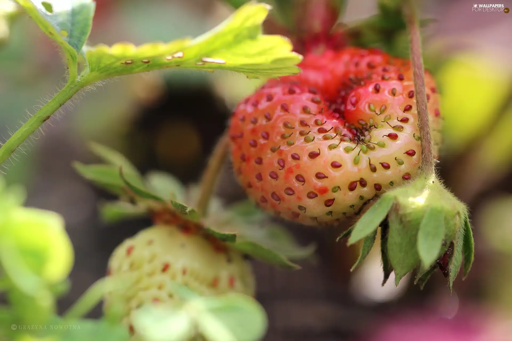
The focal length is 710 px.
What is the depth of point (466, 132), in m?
0.155
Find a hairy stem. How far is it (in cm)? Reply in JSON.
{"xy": [212, 174], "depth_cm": 11.9}
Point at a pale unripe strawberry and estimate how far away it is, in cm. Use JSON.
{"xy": [175, 266], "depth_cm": 10.7}
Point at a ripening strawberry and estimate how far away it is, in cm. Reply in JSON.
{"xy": [330, 135], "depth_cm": 9.4}
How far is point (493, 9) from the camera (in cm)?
15.8
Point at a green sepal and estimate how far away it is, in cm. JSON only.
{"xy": [402, 246], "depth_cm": 8.6}
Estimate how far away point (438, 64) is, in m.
0.147
